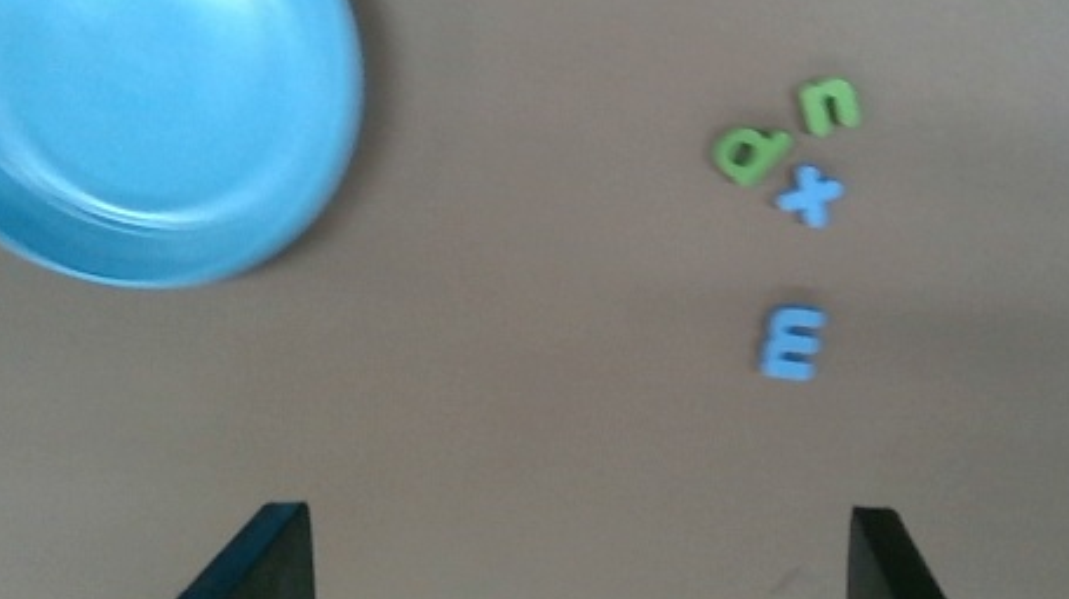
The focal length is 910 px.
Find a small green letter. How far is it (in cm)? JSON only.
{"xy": [748, 151], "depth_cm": 42.9}
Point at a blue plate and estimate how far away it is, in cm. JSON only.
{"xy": [120, 73], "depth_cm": 40.3}
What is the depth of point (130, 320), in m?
0.436
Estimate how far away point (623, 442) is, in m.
0.462
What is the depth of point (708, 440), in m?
0.464
